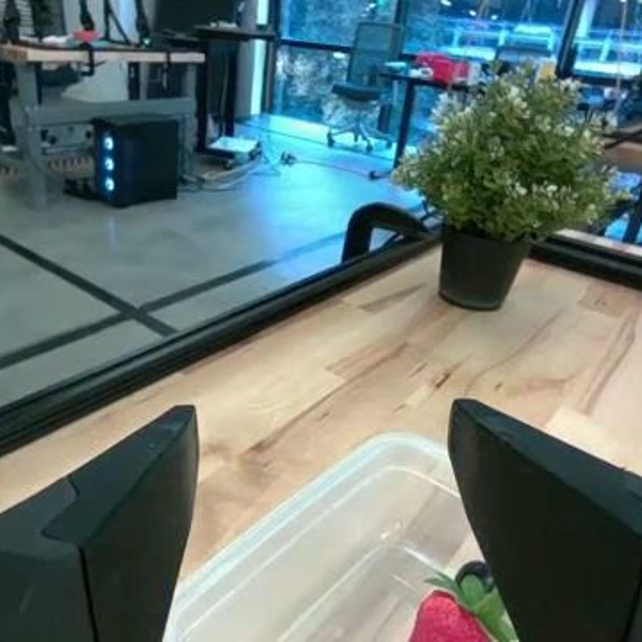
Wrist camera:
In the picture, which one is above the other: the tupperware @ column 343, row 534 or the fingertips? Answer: the fingertips
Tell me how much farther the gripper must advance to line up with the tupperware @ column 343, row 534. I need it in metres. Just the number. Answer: 0.128
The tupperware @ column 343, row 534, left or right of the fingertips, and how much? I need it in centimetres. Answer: right: 2.5
